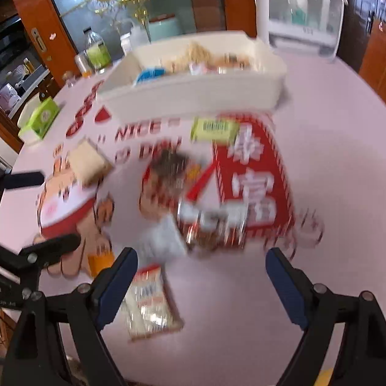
Operator: Find the distance between the yellow-green pack at column 215, row 129 and the camera. (in millimeters)
Robot: About 265 millimeters
Operator: In terms of depth, which comes first from the camera: the dark brown pack at column 170, row 171 or the beige wafer pack at column 89, row 162?
Robot: The dark brown pack
